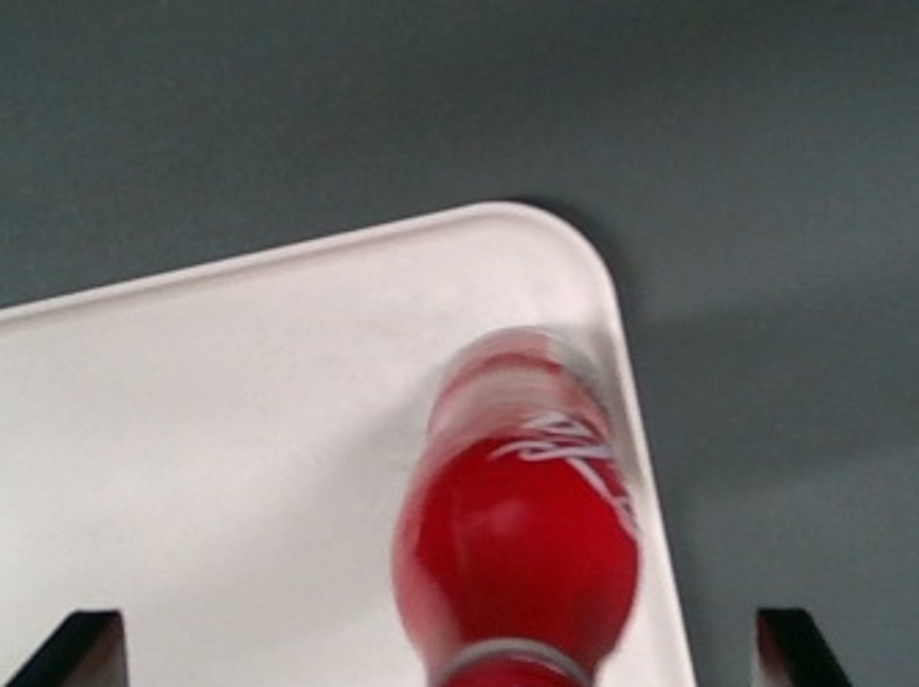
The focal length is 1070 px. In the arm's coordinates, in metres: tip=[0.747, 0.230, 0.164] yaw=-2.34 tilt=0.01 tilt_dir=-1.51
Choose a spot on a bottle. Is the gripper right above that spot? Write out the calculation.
Bottle: at (517, 528)
Going straight down, the gripper lands at: (445, 510)
Error right in the image ≈ 0.014 m
Error up in the image ≈ 0.000 m
Image right, in the arm's axes = (cos(yaw), sin(yaw)) = (cos(-2.34), sin(-2.34)) = (-0.696, -0.718)
Image up, in the arm's axes = (-sin(yaw), cos(yaw)) = (0.718, -0.696)
Move = error right × image right + error up × image up = 0.014 × (-0.696, -0.718) + 0.000 × (0.718, -0.696) = (-0.010, -0.010) m
New position = tip + move = (0.747, 0.230) + (-0.010, -0.010) = (0.737, 0.220) m
Distance to move = √((-0.010)² + (-0.010)²) = 0.014 m
Lined up (within 0.02 m)? 0.014 < 0.02, so yes
